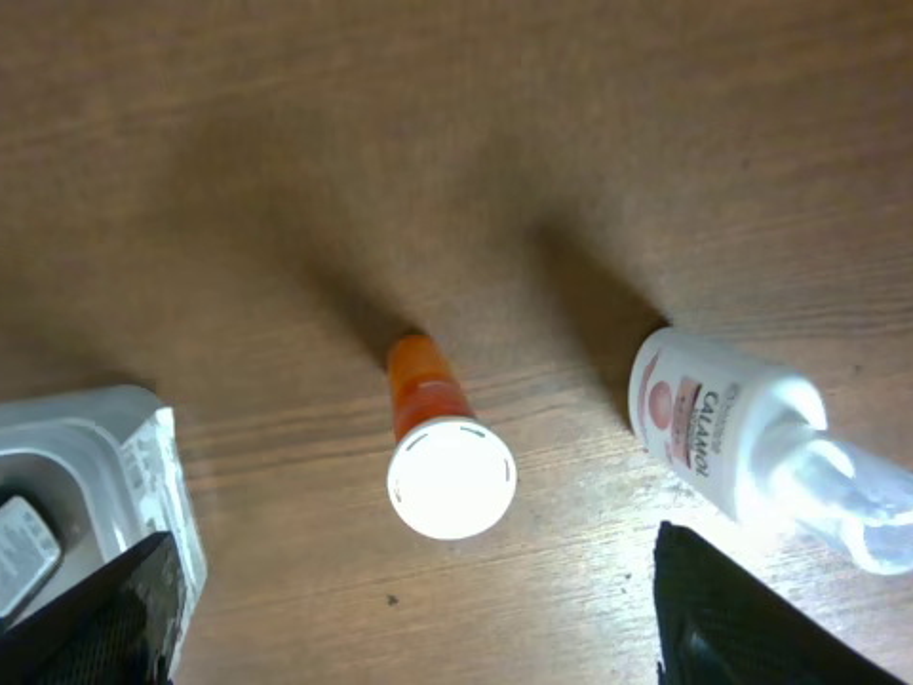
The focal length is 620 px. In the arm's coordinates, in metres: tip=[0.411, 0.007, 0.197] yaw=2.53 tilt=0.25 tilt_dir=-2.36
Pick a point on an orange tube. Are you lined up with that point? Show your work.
Orange tube: pixel (427, 392)
Where the gripper would land: (376, 338)
Offset right in the picture ≈ 0.015 m
Offset up in the picture ≈ 0.000 m
Picture right, in the arm's axes = (cos(yaw), sin(yaw)) = (cos(2.53), sin(2.53)) = (-0.819, 0.574)
Picture up, in the arm's axes = (-sin(yaw), cos(yaw)) = (-0.574, -0.819)
Move = offset right × picture right + offset up × picture up = 0.015 × (-0.819, 0.574) + 0.000 × (-0.574, -0.819) = (-0.012, 0.009) m
Goal = tip + move = (0.411, 0.007) + (-0.012, 0.009) = (0.399, 0.016) m
Distance to move = √((-0.012)² + 0.009²) = 0.015 m
Lined up (within 0.02 m)? 0.015 < 0.02, so yes
